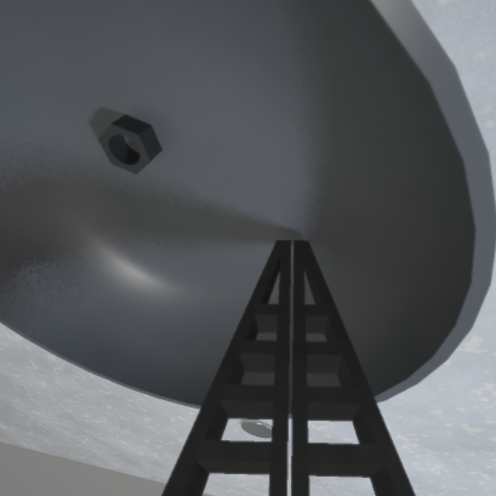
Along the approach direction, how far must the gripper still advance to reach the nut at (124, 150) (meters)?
Around 0.013 meters
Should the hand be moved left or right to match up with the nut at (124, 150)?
Left
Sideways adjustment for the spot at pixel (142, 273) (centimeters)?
Left 5.7 centimeters
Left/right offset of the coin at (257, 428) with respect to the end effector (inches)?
Left 0.8 inches
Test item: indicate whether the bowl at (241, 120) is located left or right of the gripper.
Left
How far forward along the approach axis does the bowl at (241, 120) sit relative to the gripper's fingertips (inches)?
Around 0.4 inches
